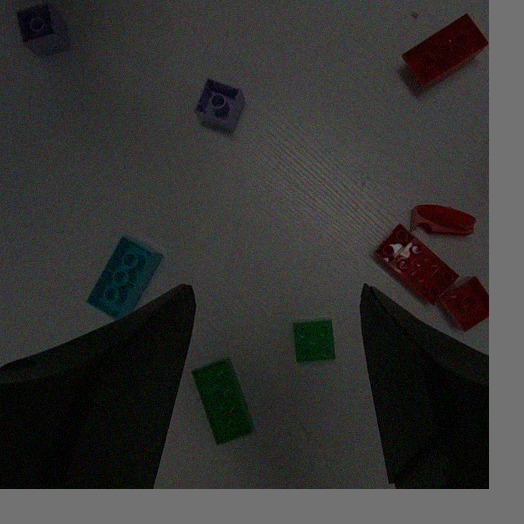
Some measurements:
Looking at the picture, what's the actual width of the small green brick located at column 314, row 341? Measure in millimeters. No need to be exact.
It's about 31 millimetres across.
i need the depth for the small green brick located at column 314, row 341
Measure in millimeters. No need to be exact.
Maybe 318 millimetres.
